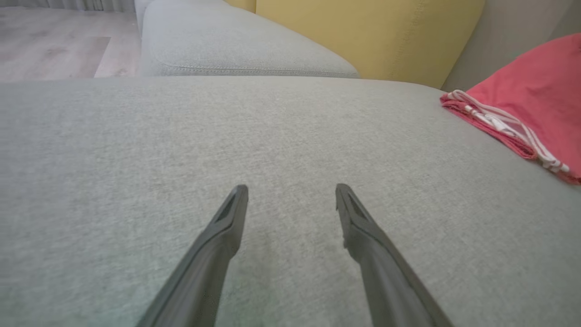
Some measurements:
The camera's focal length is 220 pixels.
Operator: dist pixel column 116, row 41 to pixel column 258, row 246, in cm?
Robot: Best guess: 215.2 cm.
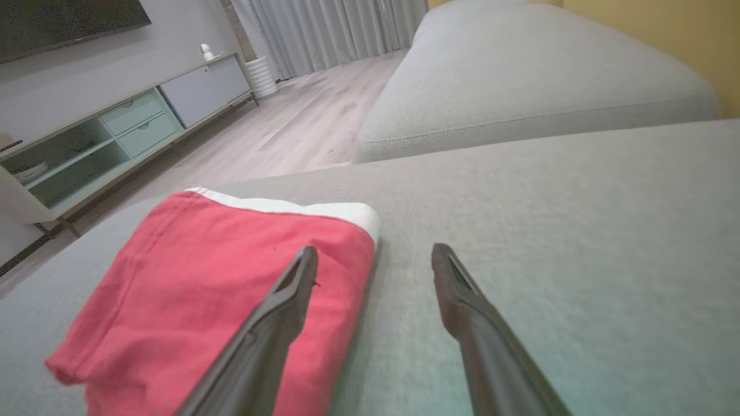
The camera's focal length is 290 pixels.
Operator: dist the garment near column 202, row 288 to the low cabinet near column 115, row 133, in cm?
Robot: Best guess: 215.9 cm.
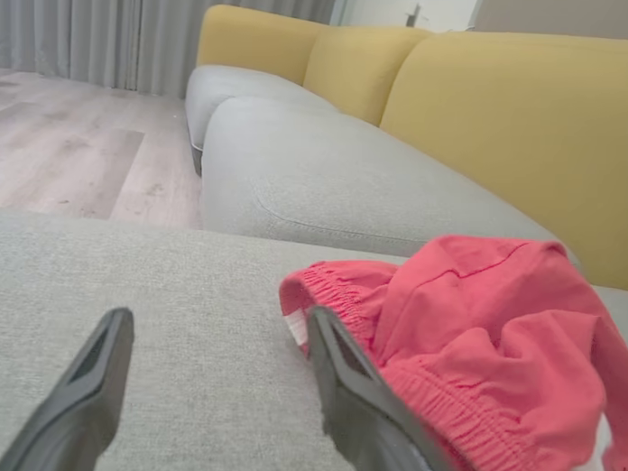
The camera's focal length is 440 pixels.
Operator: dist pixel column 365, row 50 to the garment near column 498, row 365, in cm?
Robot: Best guess: 191.0 cm.
